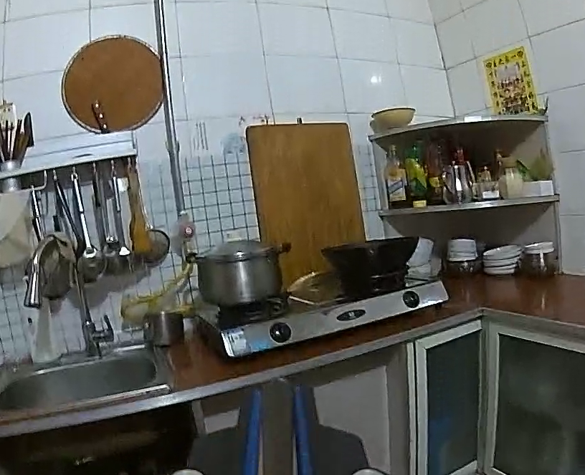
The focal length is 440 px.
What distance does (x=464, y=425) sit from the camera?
1277 mm

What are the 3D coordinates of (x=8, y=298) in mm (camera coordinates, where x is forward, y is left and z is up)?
(1239, 942, -182)

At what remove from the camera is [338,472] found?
0.081 meters

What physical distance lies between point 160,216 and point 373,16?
130.8 cm

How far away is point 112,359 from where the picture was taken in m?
1.203

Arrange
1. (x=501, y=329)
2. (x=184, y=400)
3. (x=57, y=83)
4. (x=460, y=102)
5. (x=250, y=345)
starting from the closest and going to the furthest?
(x=184, y=400), (x=250, y=345), (x=501, y=329), (x=57, y=83), (x=460, y=102)

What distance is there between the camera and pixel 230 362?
1068 millimetres

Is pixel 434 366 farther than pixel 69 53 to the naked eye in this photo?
No

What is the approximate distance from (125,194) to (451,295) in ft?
3.791

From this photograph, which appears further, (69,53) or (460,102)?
(460,102)

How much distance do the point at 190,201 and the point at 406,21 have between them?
1.361 metres

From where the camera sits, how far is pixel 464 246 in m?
1.747

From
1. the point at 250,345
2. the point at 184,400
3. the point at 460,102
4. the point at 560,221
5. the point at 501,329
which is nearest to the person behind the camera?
the point at 184,400

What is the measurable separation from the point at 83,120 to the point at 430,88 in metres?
1.512

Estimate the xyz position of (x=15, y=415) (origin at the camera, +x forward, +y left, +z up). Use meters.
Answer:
(0.794, 0.626, -0.388)

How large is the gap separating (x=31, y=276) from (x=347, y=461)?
1159mm

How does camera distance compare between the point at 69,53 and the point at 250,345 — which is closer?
the point at 250,345

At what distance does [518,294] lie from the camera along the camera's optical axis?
4.406 feet

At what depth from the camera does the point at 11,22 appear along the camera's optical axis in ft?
4.025

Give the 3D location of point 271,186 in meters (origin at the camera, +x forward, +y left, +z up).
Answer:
(1.598, 0.076, 0.185)

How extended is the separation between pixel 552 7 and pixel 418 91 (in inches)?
29.90

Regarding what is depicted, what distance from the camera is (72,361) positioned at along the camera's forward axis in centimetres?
118.5

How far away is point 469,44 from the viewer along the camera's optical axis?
1.809m
